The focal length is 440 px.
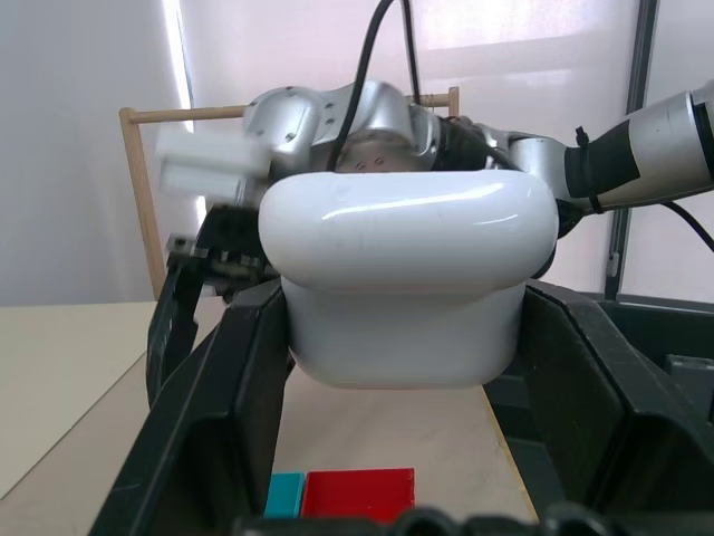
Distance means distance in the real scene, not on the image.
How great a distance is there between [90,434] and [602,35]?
127.7cm

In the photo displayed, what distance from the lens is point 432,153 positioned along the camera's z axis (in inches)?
10.65

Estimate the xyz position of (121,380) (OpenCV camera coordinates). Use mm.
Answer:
(-260, 121, 478)

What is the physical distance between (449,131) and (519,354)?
21.3 centimetres

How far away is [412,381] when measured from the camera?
3.73 inches

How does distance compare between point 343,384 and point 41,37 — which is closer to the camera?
point 343,384

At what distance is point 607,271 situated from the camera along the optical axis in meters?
1.20

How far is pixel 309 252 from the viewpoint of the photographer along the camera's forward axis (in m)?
0.08

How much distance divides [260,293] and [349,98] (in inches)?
6.93

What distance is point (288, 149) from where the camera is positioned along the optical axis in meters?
0.22

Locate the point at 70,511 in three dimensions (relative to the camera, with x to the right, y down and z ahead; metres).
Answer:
(-0.201, 0.170, 0.304)

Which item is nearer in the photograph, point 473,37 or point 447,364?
point 447,364

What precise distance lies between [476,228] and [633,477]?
0.144ft

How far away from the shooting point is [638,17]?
101.3 centimetres

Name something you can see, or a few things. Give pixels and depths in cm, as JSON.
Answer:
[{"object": "case", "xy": [407, 280], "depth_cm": 7.8}]

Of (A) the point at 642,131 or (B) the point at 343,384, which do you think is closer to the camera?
(B) the point at 343,384

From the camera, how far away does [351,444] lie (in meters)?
0.35

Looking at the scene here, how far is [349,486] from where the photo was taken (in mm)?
283
